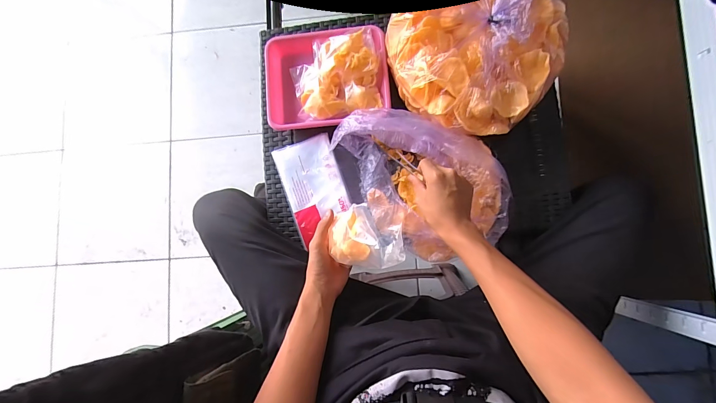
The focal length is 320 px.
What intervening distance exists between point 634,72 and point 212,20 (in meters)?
1.240

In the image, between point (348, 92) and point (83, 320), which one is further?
point (83, 320)

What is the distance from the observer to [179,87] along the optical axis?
44.57 inches

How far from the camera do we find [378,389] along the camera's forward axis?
1.128ft

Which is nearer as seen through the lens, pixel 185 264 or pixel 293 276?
pixel 293 276

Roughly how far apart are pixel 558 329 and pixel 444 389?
0.129 meters

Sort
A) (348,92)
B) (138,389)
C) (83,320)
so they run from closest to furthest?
(138,389), (348,92), (83,320)

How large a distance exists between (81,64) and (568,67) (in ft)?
5.409

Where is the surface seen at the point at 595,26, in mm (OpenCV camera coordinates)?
(566, -416, 766)

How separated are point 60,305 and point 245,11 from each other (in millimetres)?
1155

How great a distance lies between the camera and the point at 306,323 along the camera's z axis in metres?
0.423

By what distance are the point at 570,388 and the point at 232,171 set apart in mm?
1028

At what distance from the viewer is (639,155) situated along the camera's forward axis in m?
0.663

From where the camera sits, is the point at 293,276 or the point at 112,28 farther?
the point at 112,28

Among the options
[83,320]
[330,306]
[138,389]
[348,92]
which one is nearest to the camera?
[138,389]

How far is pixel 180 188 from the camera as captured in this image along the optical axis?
3.555 feet

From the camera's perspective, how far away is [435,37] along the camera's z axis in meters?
0.489

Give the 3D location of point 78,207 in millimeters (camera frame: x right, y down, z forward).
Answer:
(-936, 21, 1078)

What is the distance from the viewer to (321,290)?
450mm

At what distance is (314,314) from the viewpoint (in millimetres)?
432

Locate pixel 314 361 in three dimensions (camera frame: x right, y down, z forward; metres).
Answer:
(-0.054, 0.201, 0.405)

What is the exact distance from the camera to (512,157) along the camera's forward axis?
570 millimetres

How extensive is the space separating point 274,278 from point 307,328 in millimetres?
92
